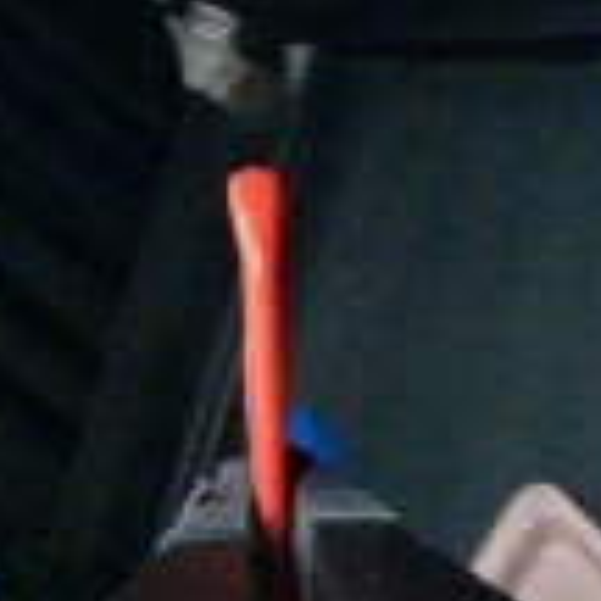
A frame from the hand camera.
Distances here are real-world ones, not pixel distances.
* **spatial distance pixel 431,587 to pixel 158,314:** 641 mm
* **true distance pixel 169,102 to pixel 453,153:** 306 mm
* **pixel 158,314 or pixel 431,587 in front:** pixel 431,587
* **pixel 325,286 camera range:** 564 mm
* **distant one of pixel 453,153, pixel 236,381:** pixel 236,381
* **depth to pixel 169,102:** 731 mm
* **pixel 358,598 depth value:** 94 mm
